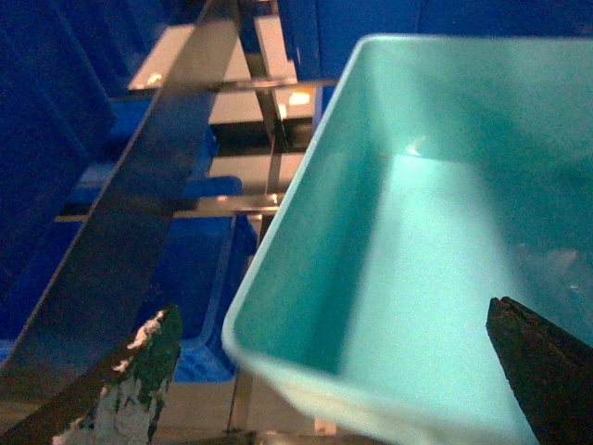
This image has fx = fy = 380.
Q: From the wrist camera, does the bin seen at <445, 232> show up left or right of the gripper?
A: Right
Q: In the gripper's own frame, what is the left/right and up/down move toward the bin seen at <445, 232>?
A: Right 11 cm, down 9 cm
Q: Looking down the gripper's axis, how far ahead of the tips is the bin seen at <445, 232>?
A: 18 cm
